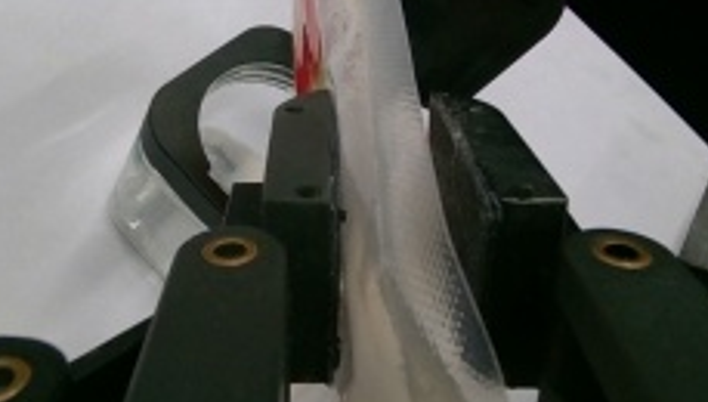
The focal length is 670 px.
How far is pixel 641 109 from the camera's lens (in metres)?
0.459

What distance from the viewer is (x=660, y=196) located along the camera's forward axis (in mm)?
436

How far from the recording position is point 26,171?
26.3cm

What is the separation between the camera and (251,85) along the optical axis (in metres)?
0.239

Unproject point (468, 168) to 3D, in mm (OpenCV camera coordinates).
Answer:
(15, -5, 92)

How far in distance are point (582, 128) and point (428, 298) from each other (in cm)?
37.1

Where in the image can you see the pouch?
(363, 78)

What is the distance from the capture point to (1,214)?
0.253 m

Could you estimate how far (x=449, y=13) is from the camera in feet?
0.711

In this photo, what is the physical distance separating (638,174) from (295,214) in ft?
1.307

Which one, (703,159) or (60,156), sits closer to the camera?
(60,156)

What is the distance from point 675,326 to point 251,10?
1.012 ft

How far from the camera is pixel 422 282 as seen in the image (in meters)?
0.085

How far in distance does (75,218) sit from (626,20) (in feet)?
3.496

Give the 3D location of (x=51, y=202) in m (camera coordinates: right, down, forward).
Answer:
(-0.122, 0.001, 0.264)

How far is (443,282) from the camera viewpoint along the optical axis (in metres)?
0.085

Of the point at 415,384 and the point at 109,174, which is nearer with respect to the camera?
the point at 415,384

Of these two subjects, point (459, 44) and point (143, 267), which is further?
point (143, 267)
